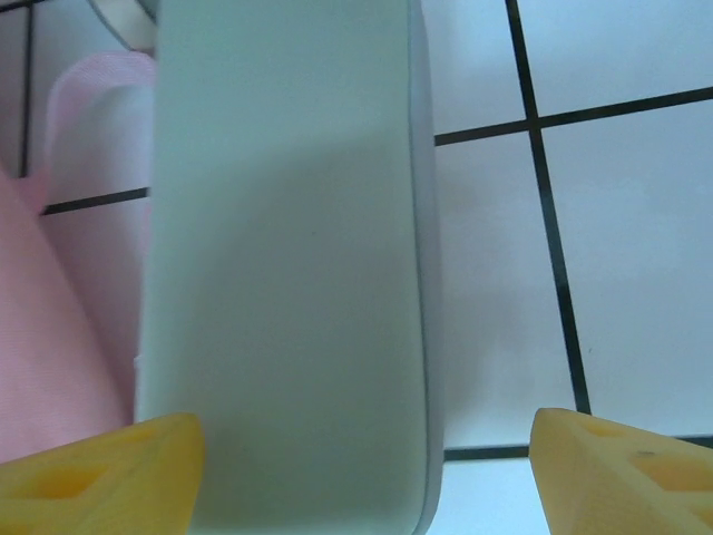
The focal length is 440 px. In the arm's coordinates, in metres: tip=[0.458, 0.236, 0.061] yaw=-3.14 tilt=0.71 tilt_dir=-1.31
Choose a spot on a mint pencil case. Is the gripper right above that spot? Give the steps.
Mint pencil case: at (284, 256)
Where the gripper would land: (369, 432)
Gap right in the picture ≈ -0.019 m
Gap up in the picture ≈ 0.040 m
Picture right, in the arm's axes = (cos(yaw), sin(yaw)) = (cos(-3.14), sin(-3.14)) = (-1.000, -0.002)
Picture up, in the arm's axes = (-sin(yaw), cos(yaw)) = (0.002, -1.000)
Move = gap right × picture right + gap up × picture up = -0.019 × (-1.000, -0.002) + 0.040 × (0.002, -1.000) = (0.019, -0.040) m
Target = tip + move = (0.458, 0.236) + (0.019, -0.040) = (0.477, 0.196) m
Length of the move = √(0.019² + (-0.040)²) = 0.044 m
Lined up (within 0.02 m)? 0.044 ≥ 0.02, so no
